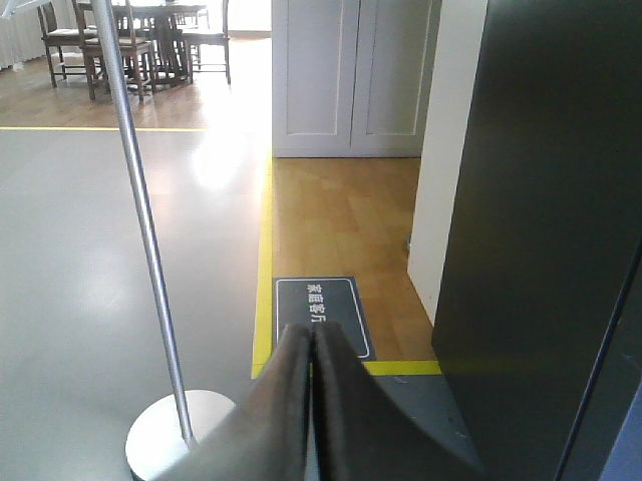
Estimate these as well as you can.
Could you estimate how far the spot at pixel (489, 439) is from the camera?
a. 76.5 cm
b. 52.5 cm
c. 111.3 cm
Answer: c
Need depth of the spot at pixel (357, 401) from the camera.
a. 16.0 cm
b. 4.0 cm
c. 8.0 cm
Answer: c
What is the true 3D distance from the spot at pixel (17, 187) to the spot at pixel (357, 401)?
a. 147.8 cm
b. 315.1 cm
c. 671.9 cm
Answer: b
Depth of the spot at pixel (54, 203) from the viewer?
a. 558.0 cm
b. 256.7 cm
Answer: b
